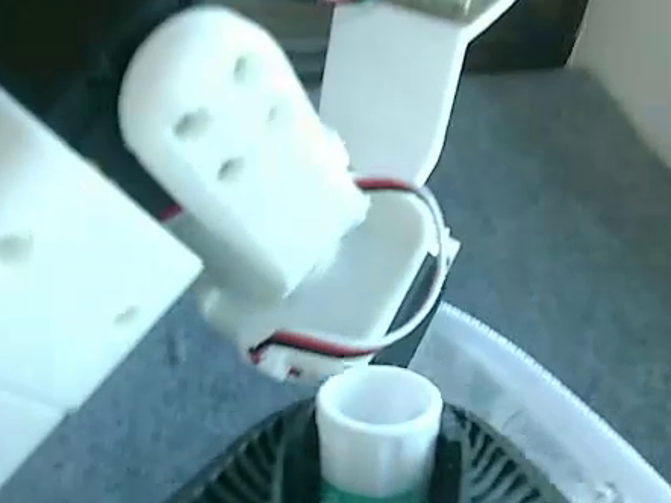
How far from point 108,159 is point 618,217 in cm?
54.0

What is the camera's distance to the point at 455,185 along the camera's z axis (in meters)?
0.590

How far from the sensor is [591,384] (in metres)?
0.439

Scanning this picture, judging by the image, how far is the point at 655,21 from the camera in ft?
2.106

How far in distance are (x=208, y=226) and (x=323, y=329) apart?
4.3 centimetres

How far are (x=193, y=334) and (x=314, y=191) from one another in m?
0.341

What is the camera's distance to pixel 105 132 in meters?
0.106

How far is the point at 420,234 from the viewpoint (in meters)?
0.160

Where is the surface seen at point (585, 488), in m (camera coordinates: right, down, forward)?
(0.073, 0.069, 0.190)

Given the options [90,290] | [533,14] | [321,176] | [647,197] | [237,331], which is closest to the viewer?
[90,290]

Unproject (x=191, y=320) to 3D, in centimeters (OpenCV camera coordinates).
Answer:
(-9.4, 4.6, 46.3)

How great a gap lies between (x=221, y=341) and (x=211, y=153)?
0.354 meters

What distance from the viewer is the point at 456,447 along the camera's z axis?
0.110 meters

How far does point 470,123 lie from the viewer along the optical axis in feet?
2.181

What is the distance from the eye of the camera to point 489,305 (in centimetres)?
48.8

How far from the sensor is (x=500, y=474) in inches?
3.96

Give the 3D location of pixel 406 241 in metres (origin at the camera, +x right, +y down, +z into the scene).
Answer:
(0.017, -0.002, 0.159)

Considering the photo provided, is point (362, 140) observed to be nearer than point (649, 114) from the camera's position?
Yes

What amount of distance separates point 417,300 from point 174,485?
10.42 inches

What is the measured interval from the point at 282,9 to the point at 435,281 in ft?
1.923

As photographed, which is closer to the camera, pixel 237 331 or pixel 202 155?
pixel 202 155

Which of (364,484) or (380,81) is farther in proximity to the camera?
(380,81)

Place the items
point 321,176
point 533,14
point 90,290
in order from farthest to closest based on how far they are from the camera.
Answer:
point 533,14 > point 321,176 > point 90,290
